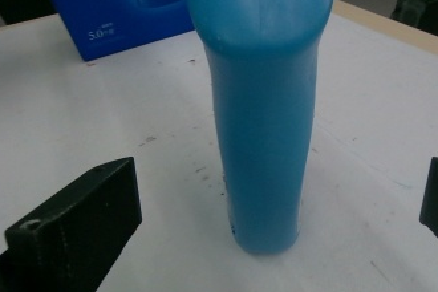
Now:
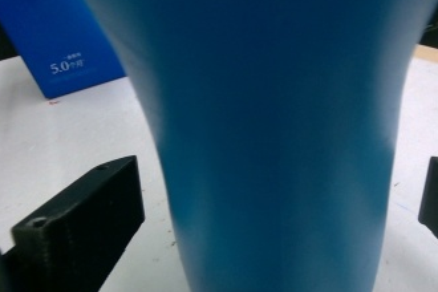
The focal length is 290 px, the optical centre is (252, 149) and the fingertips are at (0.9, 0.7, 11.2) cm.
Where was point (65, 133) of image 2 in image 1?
[106, 91]
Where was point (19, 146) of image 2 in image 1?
[72, 100]
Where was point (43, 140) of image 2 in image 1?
[89, 95]
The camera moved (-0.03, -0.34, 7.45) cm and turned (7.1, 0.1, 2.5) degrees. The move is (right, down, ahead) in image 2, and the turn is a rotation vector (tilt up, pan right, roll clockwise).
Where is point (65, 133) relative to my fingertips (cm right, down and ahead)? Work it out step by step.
Same point in image 1: (106, 91)
Lens distortion: small
Without the rotation = (106, 91) rotated by (-7.1, -0.1, -2.5) degrees = (106, 134)
Shift in x = 106 - 65 = 41 px
Pixels from centre = 106 - 252 = -146 px
Depth = (focal length · move right - pixels from centre · move ahead) / shift = (290 · (-0.03) - (-146) · 7.45) / 41 = (-8.7 - (-1087.7)) / 41 = 1079 / 41 = 26.3 cm
Right of the camera ≈ -17.2 cm
Down from the camera ≈ -1.5 cm
Offset = (right, down, depth) - fingertips = (-17.2, -1.5, 26.3) - (0.9, 0.7, 11.2) = (-18.1, -2.2, 15.1) cm
If I closed now, would that point be between the fingertips? no
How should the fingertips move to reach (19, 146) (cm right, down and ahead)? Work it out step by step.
Same point in image 1: (72, 100)
Lens distortion: small
Without the rotation = (72, 100) rotated by (-7.1, -0.1, -2.5) degrees = (72, 144)
Shift in x = 72 - 19 = 53 px
Pixels from centre = 72 - 252 = -180 px
Depth = (focal length · move right - pixels from centre · move ahead) / shift = (290 · (-0.03) - (-180) · 7.45) / 53 = (-8.7 - (-1341)) / 53 = 1332.3 / 53 = 25.1 cm
Right of the camera ≈ -20.5 cm
Down from the camera ≈ -0.3 cm
Offset = (right, down, depth) - fingertips = (-20.5, -0.3, 25.1) - (0.9, 0.7, 11.2) = (-21.4, -1.0, 13.9) cm
If I closed now, would that point be between the fingertips? no
